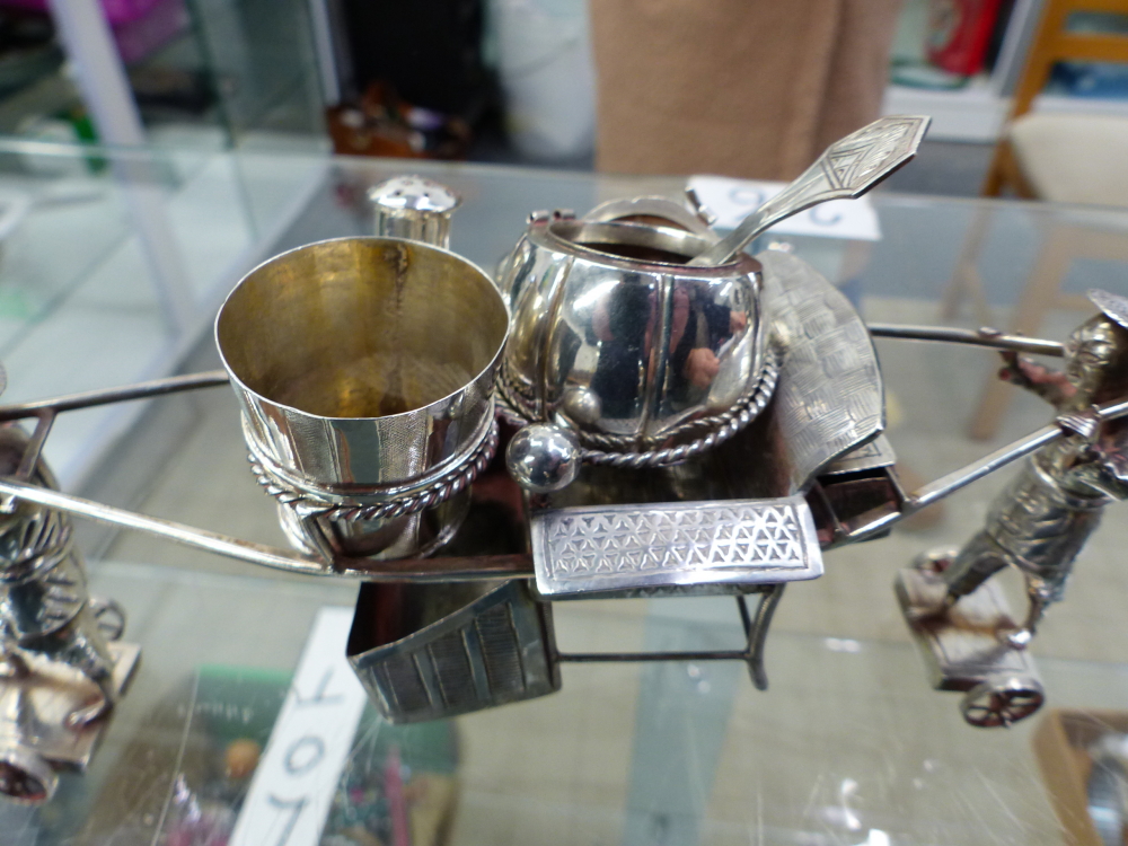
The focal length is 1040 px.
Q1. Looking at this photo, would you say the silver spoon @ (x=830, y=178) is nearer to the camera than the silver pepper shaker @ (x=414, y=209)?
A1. Yes

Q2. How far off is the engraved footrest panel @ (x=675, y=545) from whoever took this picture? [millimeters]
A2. Roughly 128 millimeters from the viewpoint.

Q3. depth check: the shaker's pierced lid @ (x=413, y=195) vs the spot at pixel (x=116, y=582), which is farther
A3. My answer is the spot at pixel (x=116, y=582).

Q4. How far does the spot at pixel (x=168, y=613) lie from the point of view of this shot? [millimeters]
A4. Approximately 203 millimeters.

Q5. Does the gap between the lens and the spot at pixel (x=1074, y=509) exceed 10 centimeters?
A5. Yes

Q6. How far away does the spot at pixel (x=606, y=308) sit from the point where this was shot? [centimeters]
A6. It's 12.9 centimeters away.

